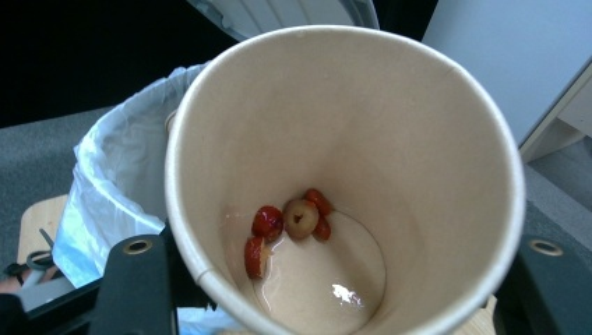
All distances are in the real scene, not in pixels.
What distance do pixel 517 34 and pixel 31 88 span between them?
2008mm

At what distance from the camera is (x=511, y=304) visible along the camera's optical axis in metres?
0.066

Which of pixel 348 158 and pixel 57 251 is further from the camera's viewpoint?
pixel 57 251

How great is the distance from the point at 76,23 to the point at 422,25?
152.2 cm

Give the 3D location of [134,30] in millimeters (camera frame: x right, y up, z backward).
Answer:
(-667, 577, -1255)

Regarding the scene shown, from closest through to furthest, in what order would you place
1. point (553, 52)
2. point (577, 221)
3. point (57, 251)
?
point (57, 251) → point (553, 52) → point (577, 221)

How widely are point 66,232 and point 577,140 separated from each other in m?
2.176

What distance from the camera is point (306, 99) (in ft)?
0.399

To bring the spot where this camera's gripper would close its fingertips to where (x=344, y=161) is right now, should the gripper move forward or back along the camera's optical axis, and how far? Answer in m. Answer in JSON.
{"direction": "forward", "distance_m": 0.040}

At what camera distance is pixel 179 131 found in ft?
0.238

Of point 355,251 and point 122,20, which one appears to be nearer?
point 355,251

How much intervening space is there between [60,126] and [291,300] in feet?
5.871

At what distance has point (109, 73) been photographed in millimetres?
1335

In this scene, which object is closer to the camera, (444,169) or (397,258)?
(444,169)

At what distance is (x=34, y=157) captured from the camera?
134.2cm

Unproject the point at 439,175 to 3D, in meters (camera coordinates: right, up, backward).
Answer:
(0.046, -0.002, -0.097)

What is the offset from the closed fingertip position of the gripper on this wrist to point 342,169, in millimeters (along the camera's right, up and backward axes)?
(16, 8, -45)

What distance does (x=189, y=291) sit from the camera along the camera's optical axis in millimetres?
72

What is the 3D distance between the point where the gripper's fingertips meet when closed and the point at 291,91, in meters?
0.039

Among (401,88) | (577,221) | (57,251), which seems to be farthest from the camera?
(577,221)

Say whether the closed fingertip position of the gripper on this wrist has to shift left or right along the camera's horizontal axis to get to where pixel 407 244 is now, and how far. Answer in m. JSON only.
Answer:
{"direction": "right", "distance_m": 0.038}

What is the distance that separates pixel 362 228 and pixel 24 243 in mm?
498

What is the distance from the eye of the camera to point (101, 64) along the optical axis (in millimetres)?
1296

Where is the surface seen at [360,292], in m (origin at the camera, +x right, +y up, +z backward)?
(0.031, -0.058, -0.141)

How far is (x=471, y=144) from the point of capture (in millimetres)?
84

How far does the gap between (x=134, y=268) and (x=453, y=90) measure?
95mm

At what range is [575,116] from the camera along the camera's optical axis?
116.4cm
